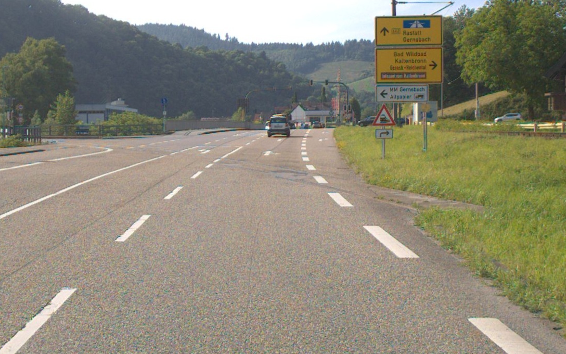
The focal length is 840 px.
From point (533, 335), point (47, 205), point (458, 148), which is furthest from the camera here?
point (458, 148)

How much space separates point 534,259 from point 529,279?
20.9 inches

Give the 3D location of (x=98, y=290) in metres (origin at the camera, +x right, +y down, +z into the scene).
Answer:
(-1.59, 0.93, 7.23)

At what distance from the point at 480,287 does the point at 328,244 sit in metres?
2.68

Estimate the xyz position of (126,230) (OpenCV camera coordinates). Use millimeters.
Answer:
(-2026, 666, 10830)

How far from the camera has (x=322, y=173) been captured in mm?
22908

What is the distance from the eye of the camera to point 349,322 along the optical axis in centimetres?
632

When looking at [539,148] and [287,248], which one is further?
[539,148]

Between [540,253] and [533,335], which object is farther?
[540,253]

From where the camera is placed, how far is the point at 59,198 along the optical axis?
14.7m

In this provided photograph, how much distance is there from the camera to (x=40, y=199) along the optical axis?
14.5 metres

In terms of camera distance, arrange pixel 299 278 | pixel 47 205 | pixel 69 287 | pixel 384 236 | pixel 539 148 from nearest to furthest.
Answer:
pixel 69 287
pixel 299 278
pixel 384 236
pixel 47 205
pixel 539 148

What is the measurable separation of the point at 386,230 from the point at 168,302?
17.0ft

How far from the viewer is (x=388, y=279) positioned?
8.02 metres

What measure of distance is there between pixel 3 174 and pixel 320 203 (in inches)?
347

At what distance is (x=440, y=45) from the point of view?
2887 centimetres

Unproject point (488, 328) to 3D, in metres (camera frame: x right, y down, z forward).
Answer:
(1.50, 1.05, 6.29)

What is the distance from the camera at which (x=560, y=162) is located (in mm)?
18146

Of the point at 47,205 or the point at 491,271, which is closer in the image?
the point at 491,271

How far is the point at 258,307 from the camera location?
6.68m

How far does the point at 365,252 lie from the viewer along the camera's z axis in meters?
9.56

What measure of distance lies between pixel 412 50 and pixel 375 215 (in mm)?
16727

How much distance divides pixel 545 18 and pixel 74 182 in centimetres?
6666
